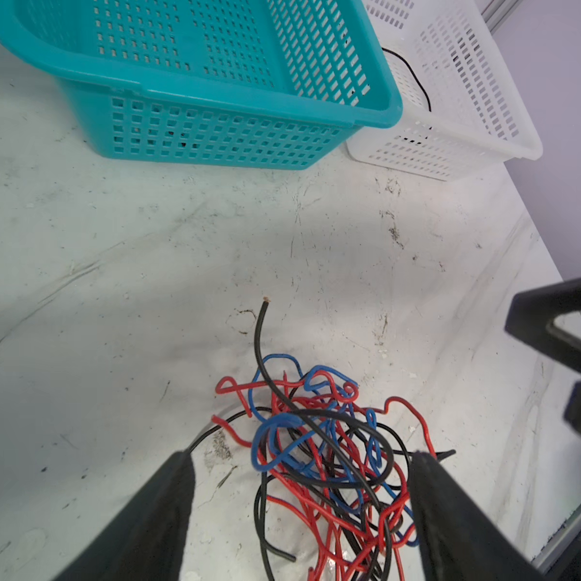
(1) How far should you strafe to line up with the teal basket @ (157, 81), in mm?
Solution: 76 to the left
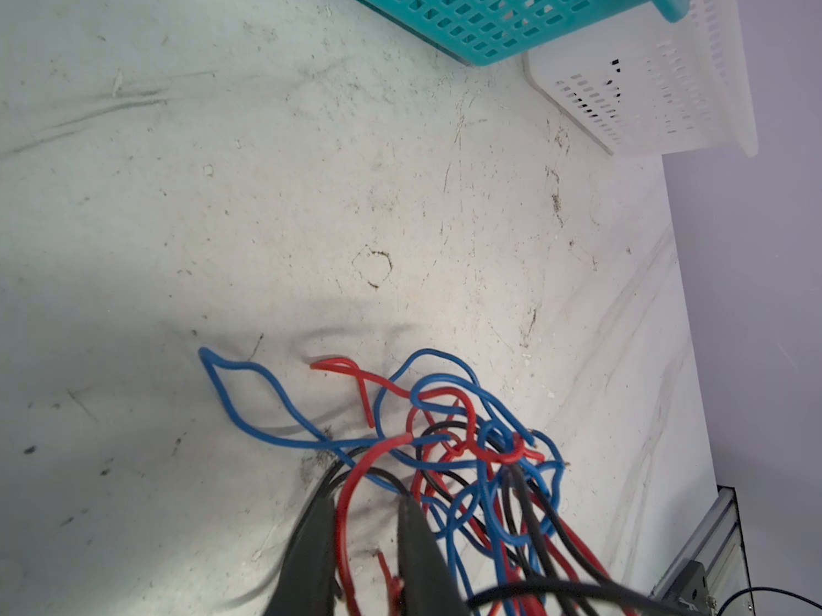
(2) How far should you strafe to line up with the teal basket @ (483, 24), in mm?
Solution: 67 to the right
